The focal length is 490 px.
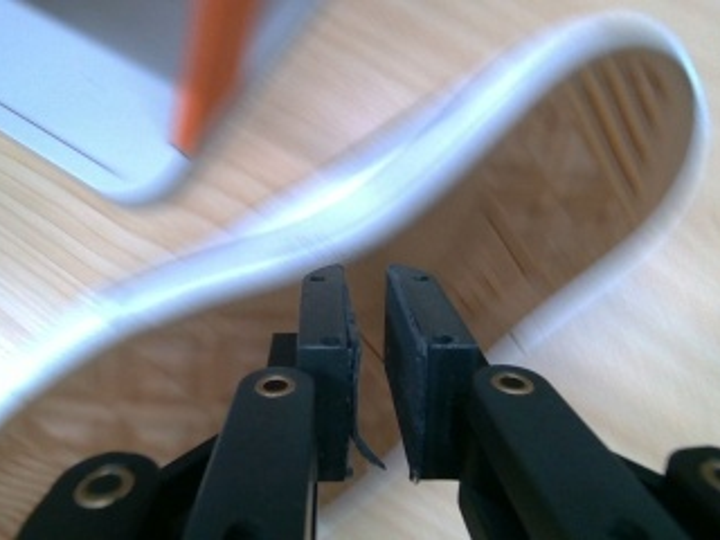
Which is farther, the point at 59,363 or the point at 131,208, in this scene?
the point at 131,208

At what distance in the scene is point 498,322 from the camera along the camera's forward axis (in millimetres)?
195

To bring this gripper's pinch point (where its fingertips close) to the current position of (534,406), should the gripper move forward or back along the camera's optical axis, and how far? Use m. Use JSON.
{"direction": "back", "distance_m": 0.046}

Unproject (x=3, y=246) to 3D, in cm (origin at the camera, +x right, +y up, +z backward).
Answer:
(-14.5, 1.0, -18.8)

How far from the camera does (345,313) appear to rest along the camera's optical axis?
0.09 meters

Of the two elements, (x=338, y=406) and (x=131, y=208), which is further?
(x=131, y=208)

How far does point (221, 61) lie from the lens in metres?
0.18

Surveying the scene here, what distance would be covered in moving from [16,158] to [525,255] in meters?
0.22

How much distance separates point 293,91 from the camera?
21.6 centimetres

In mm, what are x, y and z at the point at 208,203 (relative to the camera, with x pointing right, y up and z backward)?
(-63, 28, -199)

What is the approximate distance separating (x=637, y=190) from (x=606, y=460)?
0.611 ft

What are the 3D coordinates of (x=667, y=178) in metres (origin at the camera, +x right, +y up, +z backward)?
(0.130, 0.039, -0.216)

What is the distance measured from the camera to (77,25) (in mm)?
206

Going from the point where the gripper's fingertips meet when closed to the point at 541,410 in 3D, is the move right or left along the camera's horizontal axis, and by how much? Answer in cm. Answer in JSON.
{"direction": "right", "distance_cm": 2.3}

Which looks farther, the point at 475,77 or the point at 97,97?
the point at 475,77

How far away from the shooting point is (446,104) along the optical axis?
219 mm

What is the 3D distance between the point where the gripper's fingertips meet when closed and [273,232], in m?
0.09

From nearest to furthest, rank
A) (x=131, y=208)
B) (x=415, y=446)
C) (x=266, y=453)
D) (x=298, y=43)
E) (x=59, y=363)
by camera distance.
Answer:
(x=266, y=453) → (x=415, y=446) → (x=59, y=363) → (x=131, y=208) → (x=298, y=43)

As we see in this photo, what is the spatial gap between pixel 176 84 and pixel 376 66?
0.290ft

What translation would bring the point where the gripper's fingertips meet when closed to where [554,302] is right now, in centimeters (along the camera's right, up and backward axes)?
(7.6, -0.7, -8.7)

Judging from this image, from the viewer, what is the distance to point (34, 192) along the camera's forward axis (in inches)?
7.66

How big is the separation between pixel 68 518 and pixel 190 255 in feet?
0.50

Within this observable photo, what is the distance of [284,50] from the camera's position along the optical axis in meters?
0.22

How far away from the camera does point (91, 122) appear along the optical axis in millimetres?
194

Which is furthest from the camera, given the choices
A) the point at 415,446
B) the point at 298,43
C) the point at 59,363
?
the point at 298,43

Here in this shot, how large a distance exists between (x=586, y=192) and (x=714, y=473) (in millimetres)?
164

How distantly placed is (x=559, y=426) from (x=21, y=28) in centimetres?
25.8
